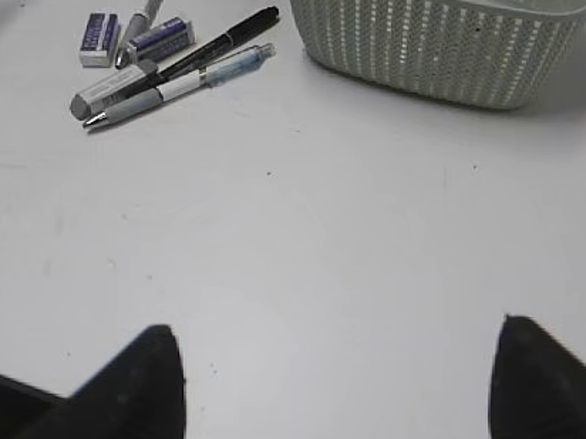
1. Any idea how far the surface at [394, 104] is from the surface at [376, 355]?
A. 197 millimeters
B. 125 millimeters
A
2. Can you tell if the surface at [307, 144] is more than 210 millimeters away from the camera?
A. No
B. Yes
B
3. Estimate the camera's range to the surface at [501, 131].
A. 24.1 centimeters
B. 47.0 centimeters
B
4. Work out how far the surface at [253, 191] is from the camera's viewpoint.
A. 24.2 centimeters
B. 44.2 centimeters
B
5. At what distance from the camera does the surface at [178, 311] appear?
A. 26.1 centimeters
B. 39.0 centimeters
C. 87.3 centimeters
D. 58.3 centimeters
B
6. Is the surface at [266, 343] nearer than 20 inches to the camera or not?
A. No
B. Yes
B
